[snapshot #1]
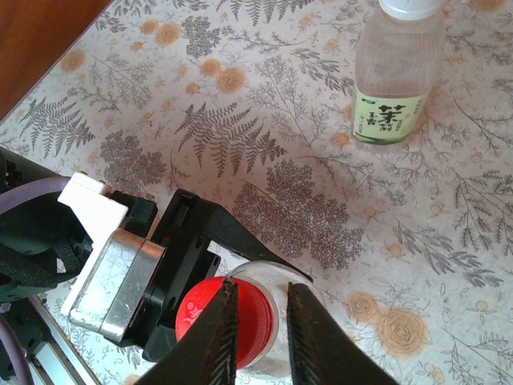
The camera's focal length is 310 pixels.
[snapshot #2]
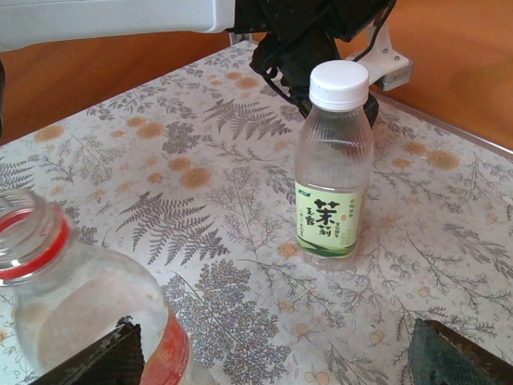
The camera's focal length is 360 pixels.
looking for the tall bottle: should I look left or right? right
